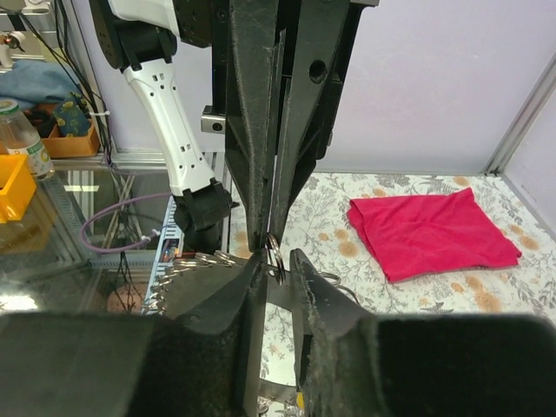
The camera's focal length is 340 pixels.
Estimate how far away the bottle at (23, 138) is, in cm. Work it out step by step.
Actual span: about 6.6 cm
Edges: (7, 150), (36, 131)
Apparent span = sqrt((36 - 7)^2 + (150 - 131)^2) = 35 px
Depth = focal length * actual span / apparent span = 340 * 6.6 / 35 = 64.1 cm
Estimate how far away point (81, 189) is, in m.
0.735
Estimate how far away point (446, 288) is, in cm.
62.0
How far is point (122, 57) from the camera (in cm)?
44.6
